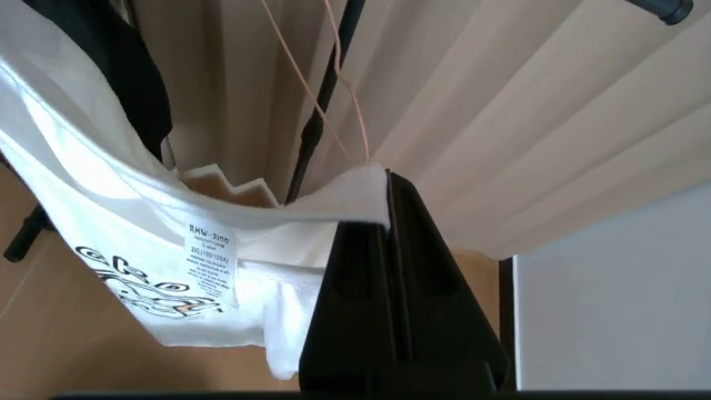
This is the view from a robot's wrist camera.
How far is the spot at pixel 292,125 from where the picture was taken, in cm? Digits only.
100.3

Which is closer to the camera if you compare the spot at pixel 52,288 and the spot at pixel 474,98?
spot at pixel 474,98

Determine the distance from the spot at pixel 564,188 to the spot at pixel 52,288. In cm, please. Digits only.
152.9

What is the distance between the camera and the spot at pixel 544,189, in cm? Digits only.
103.9

